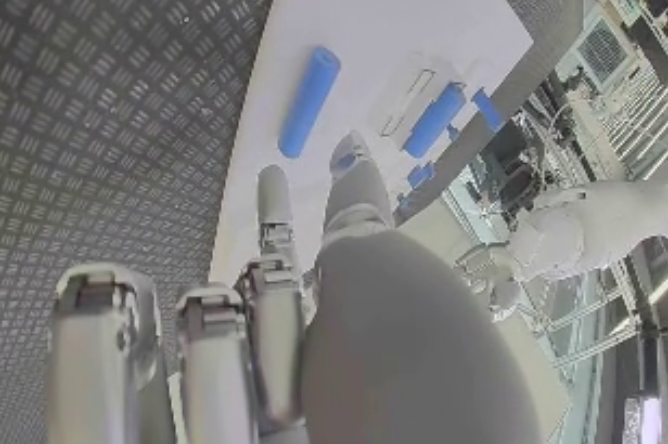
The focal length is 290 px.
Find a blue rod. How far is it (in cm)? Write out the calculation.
Pixel: (311, 100)
Endpoints: (287, 156), (329, 50)
Size in pixels = sqrt((329 - 287)^2 + (156 - 50)^2) = 114 px
Real size: about 5.0 cm
Distance from the camera = focal length * real size / size in pixels = 290 * 5.0 / 114 = 12.7 cm
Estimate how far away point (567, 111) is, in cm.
64.0
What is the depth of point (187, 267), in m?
0.210
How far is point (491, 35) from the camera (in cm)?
21.9
